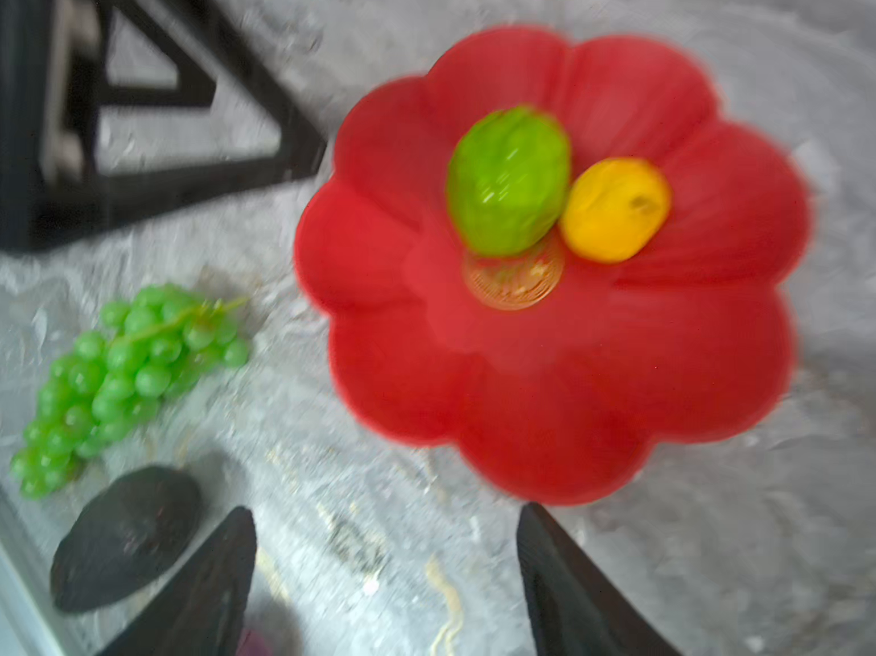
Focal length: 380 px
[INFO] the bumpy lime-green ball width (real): 2.5 in
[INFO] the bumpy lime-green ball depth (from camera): 7.5 in
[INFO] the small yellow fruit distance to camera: 7.5 in
